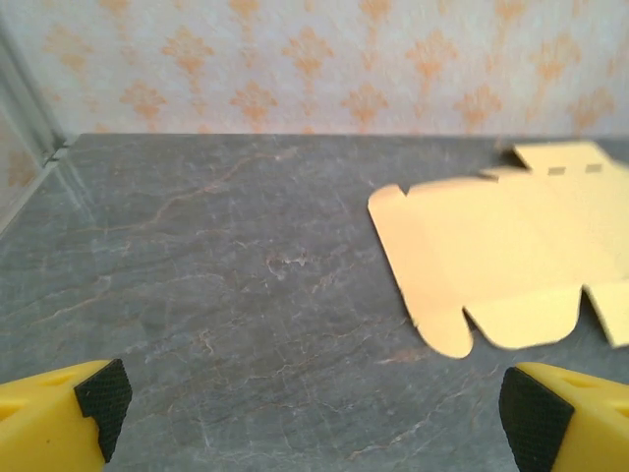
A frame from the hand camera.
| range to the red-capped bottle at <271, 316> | No red-capped bottle in view. |
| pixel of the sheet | <511, 260> |
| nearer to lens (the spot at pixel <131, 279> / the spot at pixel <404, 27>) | The spot at pixel <131, 279>. |
